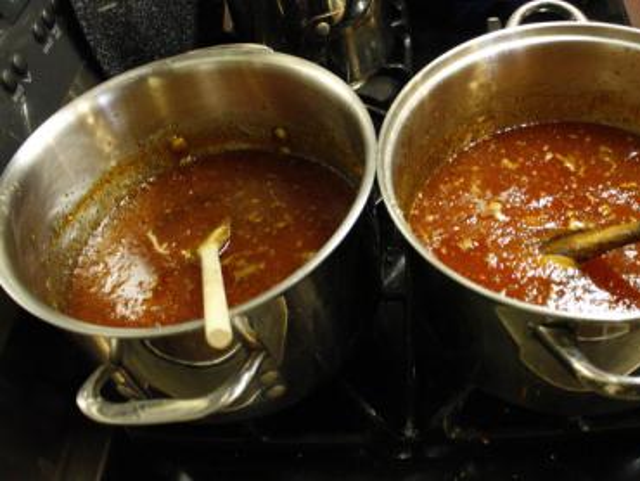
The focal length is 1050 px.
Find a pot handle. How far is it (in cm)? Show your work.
Location: (165, 405)
Edge pixels: (80, 407), (251, 381)
Size in the image = sqrt((251 - 80)^2 + (407 - 381)^2) = 173 px
Physical size: about 11.3 cm
Depth = focal length * physical size / size in the image = 1050 * 11.3 / 173 = 68.6 cm
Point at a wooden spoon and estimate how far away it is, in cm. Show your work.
Location: (215, 288)
Edge pixels: (213, 230), (217, 348)
Size in the image = sqrt((217 - 213)^2 + (348 - 230)^2) = 118 px
Physical size: about 7.8 cm
Depth = focal length * physical size / size in the image = 1050 * 7.8 / 118 = 69.4 cm
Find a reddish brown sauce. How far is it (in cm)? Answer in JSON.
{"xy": [571, 196], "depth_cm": 87.8}
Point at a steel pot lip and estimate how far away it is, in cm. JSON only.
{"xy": [582, 35], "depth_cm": 85.8}
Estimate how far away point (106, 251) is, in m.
0.867
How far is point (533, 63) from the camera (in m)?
0.882
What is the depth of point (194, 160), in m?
0.923
